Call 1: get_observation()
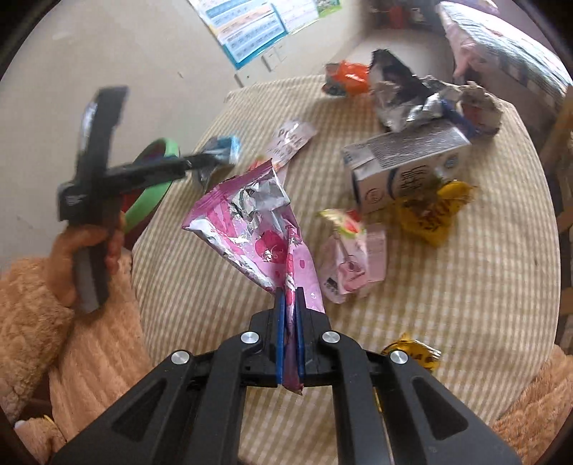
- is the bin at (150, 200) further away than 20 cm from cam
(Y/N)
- Y.
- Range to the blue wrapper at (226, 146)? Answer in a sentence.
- Its depth is about 24.9 cm.
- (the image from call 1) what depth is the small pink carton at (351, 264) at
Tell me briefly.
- Maybe 14.6 cm.
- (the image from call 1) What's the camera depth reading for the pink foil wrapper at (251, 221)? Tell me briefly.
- About 13.4 cm from the camera.
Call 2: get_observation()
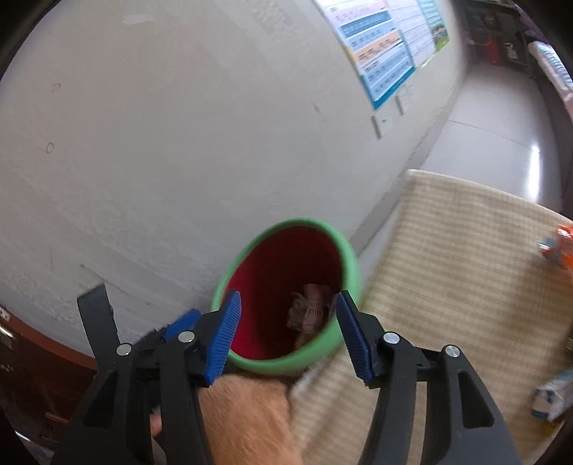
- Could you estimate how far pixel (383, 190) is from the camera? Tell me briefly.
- Estimated at 73.3 cm.
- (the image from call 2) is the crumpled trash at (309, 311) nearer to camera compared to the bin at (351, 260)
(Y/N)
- N.
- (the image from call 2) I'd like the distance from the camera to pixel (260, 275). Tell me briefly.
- Roughly 43.5 cm.
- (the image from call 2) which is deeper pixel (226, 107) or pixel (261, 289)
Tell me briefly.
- Pixel (261, 289).
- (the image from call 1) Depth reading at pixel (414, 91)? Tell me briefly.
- 13.1 cm.
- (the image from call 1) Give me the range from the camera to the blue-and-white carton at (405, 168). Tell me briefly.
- Looks like 13.8 cm.
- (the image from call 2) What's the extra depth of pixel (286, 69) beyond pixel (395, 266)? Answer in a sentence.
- It's 10.3 cm farther away.
